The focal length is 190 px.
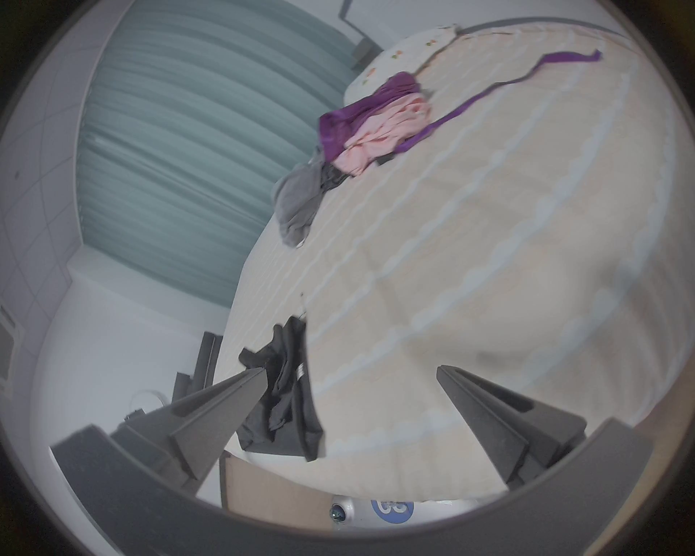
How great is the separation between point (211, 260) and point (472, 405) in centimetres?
248.8

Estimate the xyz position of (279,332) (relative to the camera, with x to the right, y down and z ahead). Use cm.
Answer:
(-12.9, 10.3, 33.8)

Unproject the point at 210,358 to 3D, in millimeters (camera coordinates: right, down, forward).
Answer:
(-1789, 1047, 2020)

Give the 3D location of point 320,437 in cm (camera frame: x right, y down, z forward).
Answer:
(-3.1, 18.5, 17.8)

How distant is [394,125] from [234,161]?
157.7cm

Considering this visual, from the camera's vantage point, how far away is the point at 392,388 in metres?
0.146

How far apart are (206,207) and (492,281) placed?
2088mm

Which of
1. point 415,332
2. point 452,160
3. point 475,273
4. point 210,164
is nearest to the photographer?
point 475,273

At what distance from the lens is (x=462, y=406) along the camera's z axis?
65mm

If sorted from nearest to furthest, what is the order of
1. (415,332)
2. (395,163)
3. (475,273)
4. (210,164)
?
(475,273), (415,332), (395,163), (210,164)

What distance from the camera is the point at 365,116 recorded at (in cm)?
28.6

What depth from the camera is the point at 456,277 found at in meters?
0.143

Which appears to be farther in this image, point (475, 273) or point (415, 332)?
point (415, 332)

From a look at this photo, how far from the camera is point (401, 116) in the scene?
24.5 cm

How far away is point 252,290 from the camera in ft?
2.614

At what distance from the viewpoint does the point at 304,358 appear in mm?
268

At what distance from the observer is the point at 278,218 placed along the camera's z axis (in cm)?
47.4

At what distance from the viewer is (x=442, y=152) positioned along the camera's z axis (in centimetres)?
20.4

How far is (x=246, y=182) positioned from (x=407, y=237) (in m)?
1.714

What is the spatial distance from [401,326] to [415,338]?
0.020m

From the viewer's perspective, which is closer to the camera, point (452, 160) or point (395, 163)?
point (452, 160)

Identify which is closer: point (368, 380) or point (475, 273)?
point (475, 273)

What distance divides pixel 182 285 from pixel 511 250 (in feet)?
10.178
